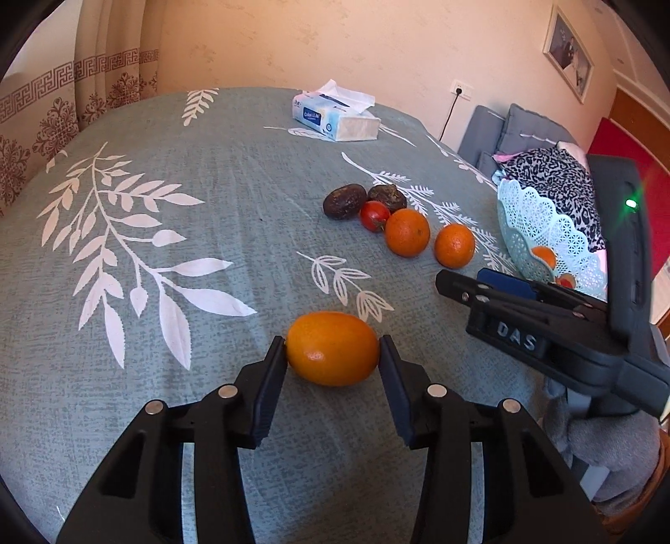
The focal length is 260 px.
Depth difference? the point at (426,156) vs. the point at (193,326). About 10.6 in.
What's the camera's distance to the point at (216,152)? About 10.1 in.
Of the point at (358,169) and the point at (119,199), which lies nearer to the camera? The point at (119,199).
